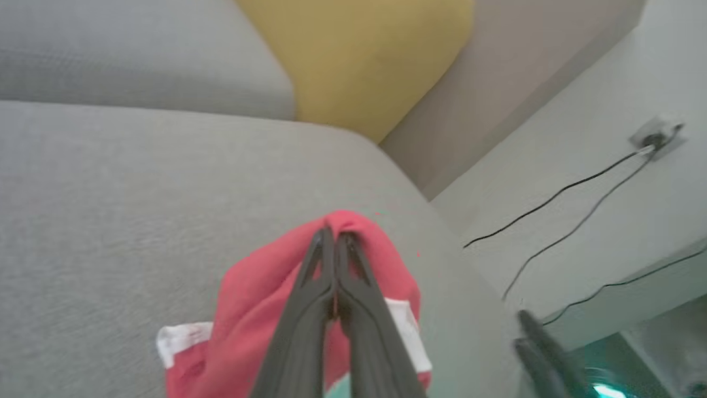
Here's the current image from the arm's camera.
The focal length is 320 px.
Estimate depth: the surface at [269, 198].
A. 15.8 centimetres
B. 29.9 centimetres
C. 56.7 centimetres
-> B
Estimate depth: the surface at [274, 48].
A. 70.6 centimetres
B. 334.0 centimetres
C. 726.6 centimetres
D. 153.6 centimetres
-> A
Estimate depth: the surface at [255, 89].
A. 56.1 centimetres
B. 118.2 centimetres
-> A
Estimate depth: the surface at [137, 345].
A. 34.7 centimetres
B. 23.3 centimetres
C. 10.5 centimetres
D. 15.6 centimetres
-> D
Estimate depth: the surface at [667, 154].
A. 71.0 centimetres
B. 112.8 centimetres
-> A
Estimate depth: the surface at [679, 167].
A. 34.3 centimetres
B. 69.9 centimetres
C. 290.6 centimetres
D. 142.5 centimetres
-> B
